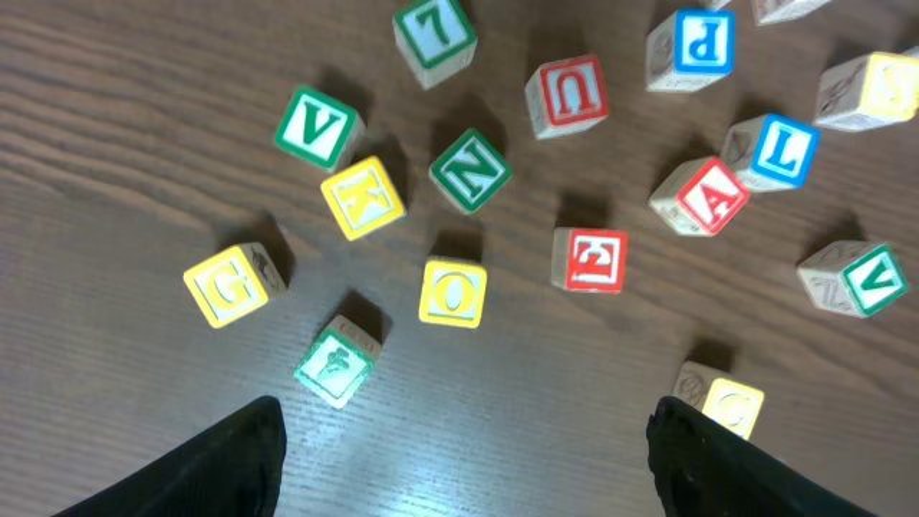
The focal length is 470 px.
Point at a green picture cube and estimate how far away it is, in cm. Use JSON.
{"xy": [470, 173], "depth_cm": 22.0}
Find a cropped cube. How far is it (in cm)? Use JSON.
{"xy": [853, 279], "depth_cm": 24.0}
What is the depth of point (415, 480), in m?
0.26
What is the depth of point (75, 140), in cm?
23.5
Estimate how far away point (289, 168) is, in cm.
24.4
